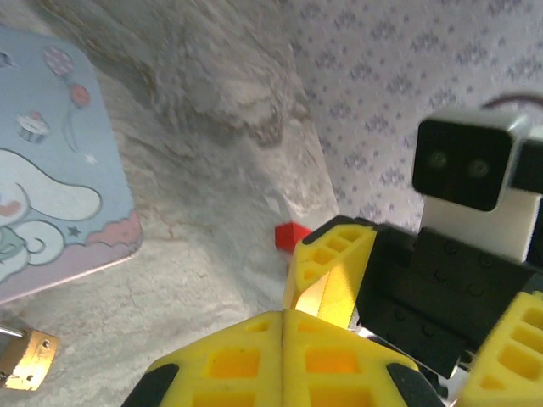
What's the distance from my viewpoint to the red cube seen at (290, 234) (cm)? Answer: 43.8 cm from the camera.
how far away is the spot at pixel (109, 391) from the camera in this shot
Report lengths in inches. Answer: Its depth is about 9.1 in.
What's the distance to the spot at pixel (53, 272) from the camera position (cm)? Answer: That's 15.4 cm.
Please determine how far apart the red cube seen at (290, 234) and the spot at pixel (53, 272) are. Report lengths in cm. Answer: About 31.0 cm, straight-line.
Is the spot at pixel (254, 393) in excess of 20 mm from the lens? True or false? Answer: True
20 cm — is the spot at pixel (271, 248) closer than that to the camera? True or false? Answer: False
